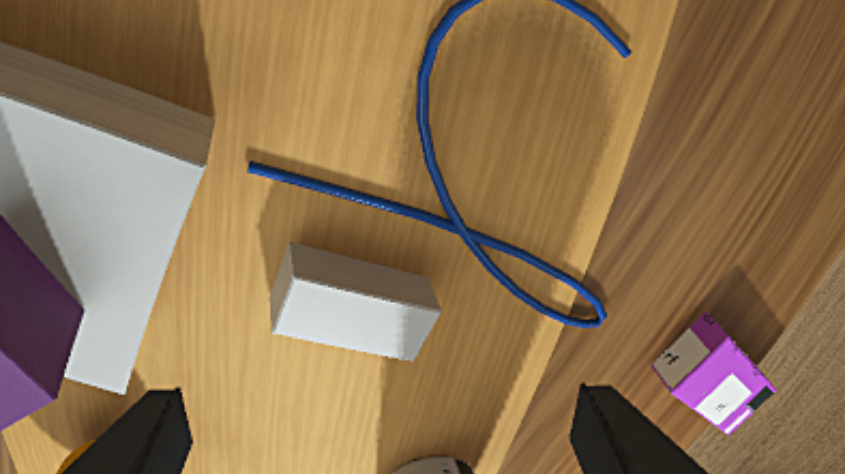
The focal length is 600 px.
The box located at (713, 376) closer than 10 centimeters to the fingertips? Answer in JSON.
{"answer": false}
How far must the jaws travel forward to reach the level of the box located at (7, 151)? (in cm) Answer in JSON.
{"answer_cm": 4}
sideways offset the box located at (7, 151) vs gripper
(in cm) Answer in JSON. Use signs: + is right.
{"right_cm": -9}
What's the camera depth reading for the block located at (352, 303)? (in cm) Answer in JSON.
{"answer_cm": 20}
